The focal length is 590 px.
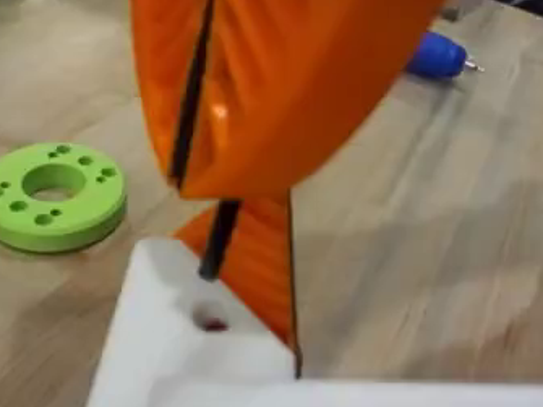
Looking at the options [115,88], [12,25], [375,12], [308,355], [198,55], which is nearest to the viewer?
[375,12]

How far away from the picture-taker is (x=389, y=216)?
0.442m

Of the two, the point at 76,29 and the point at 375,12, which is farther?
the point at 76,29

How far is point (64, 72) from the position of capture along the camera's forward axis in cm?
51.2

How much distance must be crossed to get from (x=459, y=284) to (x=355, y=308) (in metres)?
0.083

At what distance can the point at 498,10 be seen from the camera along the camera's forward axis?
0.833 m

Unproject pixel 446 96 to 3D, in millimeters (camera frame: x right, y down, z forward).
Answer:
(182, -111, 603)

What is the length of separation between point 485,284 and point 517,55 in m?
0.425

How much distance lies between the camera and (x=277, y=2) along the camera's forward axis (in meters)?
0.110

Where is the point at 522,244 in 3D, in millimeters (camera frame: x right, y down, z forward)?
(191, 31, 444)

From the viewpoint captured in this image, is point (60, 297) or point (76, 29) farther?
point (76, 29)

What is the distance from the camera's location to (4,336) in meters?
0.315

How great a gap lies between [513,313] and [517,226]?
9.6 cm

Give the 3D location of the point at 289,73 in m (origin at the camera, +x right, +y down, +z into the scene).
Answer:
(0.003, -0.024, 0.109)

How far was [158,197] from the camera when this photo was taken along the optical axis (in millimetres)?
415

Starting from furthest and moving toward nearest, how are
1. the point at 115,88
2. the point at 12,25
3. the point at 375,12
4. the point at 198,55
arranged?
the point at 12,25 > the point at 115,88 > the point at 198,55 > the point at 375,12

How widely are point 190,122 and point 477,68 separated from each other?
60.8cm

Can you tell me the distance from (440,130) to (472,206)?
108mm

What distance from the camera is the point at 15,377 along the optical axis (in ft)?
0.982

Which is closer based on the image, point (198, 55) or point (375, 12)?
point (375, 12)

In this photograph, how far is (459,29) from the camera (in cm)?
75.1

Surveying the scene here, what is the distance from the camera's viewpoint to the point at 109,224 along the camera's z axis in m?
0.374

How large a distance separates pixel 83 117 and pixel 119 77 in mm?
71
